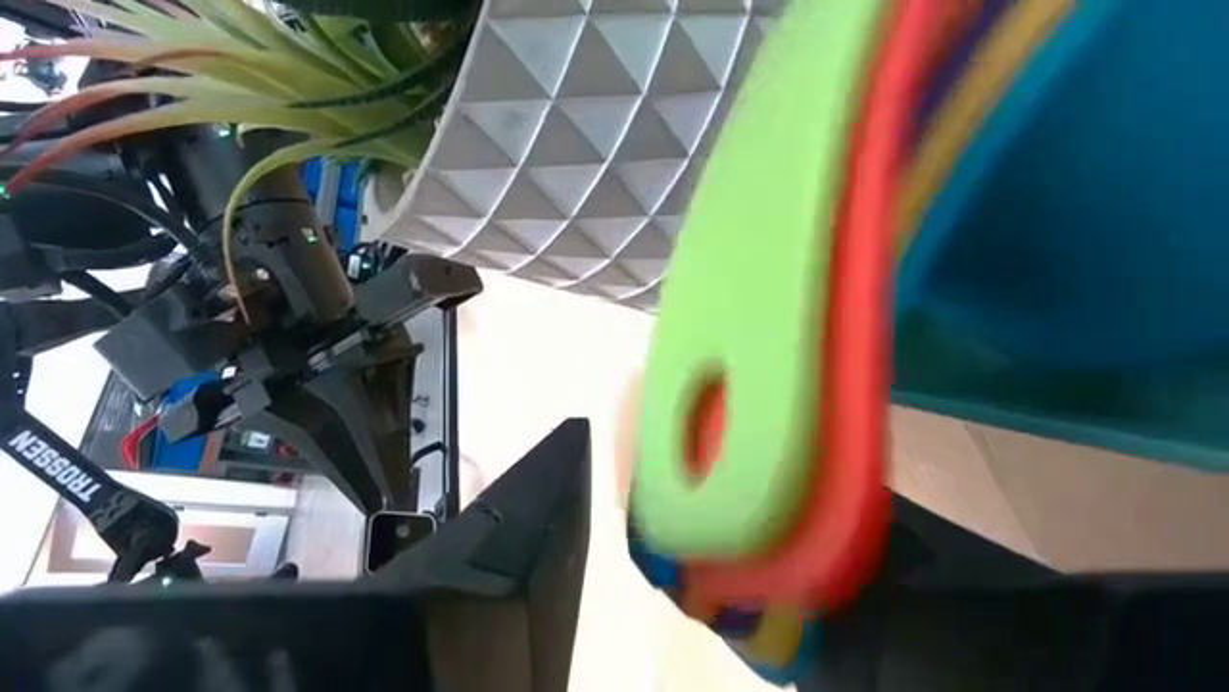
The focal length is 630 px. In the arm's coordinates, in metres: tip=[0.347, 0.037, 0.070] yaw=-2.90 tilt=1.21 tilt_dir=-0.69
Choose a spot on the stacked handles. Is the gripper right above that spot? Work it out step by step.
Stacked handles: pixel (740, 481)
Where the gripper would land: (939, 507)
Offset right in the image ≈ 0.043 m (measured parallel to the ground, though from here the point appears left of the landing spot)
Offset up in the image ≈ -0.020 m (measured parallel to the ground, though from here the point appears above the landing spot)
Image right, in the arm's axes = (cos(yaw), sin(yaw)) = (cos(-2.90), sin(-2.90)) = (-0.971, -0.239)
Image up, in the arm's axes = (-sin(yaw), cos(yaw)) = (0.239, -0.971)
Move = offset right · image right + offset up · image up = 0.043 · (-0.971, -0.239) + (-0.020) · (0.239, -0.971) = (-0.047, 0.009) m
Target = tip + move = (0.347, 0.037) + (-0.047, 0.009) = (0.300, 0.046) m
Distance to move = √((-0.047)² + 0.009²) = 0.048 m
Lined up (within 0.02 m)? 0.048 ≥ 0.02, so no
